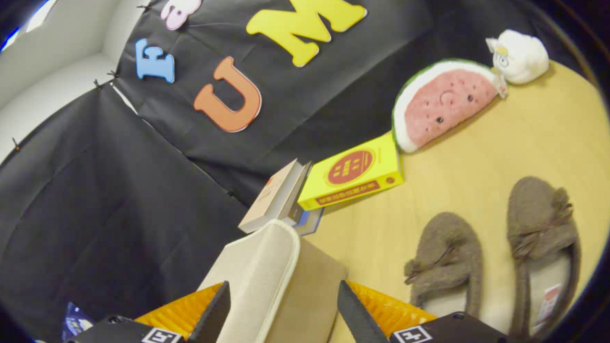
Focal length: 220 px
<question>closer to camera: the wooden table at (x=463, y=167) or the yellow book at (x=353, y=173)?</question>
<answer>the wooden table</answer>
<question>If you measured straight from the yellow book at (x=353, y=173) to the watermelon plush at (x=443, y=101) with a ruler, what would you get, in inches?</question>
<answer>roughly 11.0 inches</answer>
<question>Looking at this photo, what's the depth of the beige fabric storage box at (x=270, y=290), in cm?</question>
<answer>roughly 20.6 centimeters</answer>
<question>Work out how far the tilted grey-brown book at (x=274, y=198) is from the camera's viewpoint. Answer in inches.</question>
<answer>roughly 23.5 inches</answer>
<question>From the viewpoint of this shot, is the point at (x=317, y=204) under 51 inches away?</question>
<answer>yep</answer>
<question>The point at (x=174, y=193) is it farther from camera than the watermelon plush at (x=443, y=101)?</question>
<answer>yep</answer>
